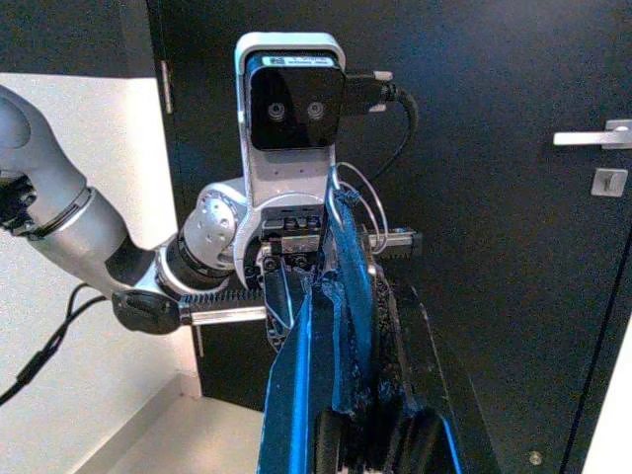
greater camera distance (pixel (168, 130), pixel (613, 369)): pixel (168, 130)
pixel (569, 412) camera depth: 863 mm
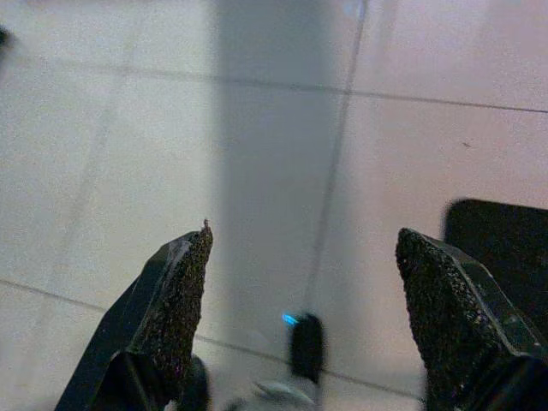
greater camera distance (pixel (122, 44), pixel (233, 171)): pixel (122, 44)
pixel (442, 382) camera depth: 82 mm
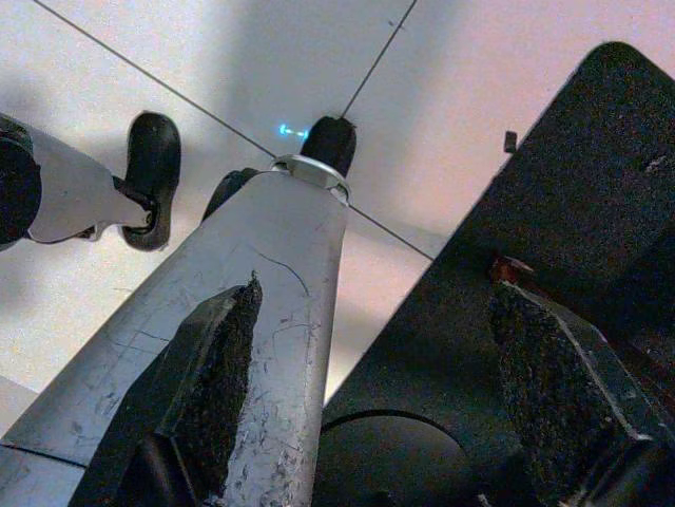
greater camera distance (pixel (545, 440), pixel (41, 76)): pixel (41, 76)
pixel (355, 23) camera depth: 557 mm
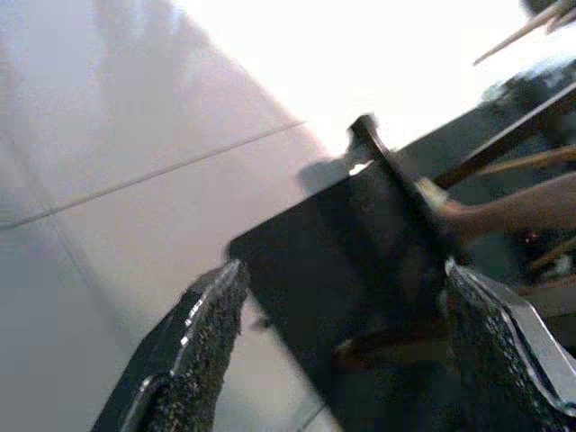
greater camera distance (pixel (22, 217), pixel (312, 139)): pixel (312, 139)
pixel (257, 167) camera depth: 903 mm
